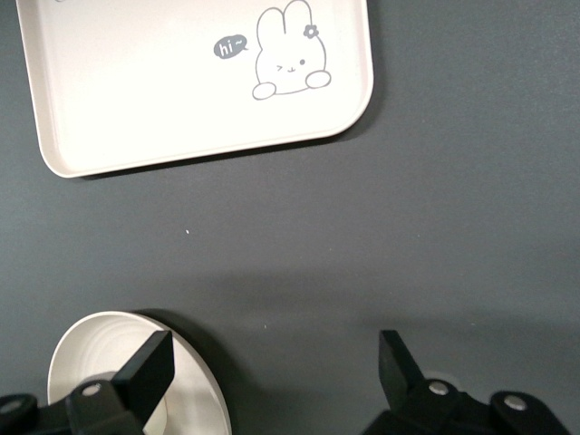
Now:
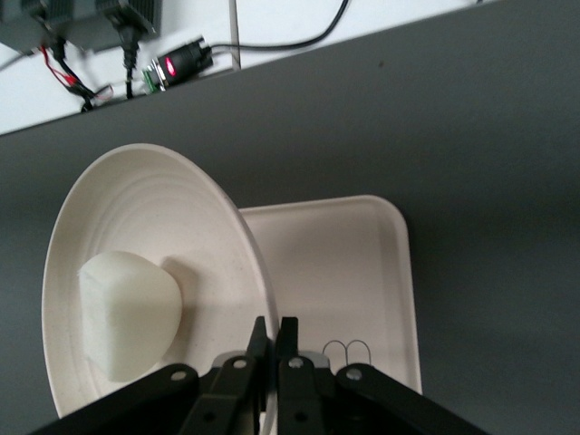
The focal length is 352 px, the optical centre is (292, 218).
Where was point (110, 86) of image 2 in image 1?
out of view
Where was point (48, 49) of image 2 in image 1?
out of view
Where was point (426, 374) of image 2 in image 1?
[377, 21]
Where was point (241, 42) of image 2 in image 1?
out of view
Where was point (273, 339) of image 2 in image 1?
on the gripper
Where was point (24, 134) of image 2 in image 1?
out of view
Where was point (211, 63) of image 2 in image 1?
out of view
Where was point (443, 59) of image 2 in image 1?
out of view
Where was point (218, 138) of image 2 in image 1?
out of view
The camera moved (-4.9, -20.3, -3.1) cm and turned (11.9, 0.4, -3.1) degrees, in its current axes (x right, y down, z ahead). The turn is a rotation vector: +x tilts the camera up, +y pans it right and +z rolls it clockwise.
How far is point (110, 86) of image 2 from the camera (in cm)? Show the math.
Match in image 1: out of view, so can't triangulate
Depth ≈ 42.4 cm
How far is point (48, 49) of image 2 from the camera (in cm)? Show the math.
Match in image 1: out of view, so can't triangulate
Depth ≈ 46.7 cm
